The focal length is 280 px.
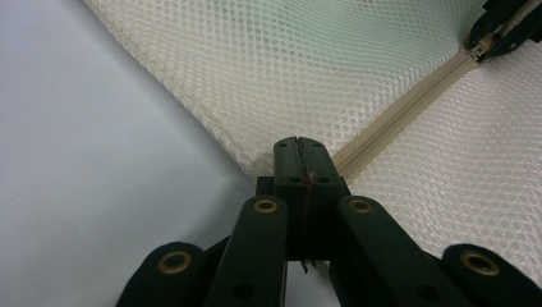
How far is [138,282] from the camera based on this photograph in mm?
51

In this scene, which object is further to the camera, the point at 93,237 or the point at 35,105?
the point at 35,105

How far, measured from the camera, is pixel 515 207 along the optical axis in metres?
0.11

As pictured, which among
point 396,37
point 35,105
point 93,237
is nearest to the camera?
point 93,237

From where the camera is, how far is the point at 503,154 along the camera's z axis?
13.3 cm

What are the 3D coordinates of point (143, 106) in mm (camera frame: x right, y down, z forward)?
(-57, -21, 123)

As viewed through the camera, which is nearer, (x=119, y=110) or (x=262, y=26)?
(x=119, y=110)

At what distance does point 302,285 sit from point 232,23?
0.431ft

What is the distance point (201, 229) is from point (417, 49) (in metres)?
0.16

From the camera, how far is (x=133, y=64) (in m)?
0.13

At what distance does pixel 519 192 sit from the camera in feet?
0.38

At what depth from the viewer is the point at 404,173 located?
0.11m

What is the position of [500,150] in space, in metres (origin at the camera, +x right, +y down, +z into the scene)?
(0.112, -0.002, 0.135)

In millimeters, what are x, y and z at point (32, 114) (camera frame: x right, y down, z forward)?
(-98, -16, 113)

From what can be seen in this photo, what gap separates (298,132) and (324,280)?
5.5cm

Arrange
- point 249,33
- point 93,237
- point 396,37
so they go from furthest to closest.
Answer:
point 396,37 → point 249,33 → point 93,237

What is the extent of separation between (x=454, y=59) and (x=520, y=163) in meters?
0.08

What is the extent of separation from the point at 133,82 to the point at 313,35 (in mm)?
99

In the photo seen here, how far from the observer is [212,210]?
106 mm

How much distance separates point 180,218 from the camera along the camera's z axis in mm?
102

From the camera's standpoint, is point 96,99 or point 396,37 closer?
point 96,99

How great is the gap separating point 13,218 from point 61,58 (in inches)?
2.98

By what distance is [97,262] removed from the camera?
0.09 metres
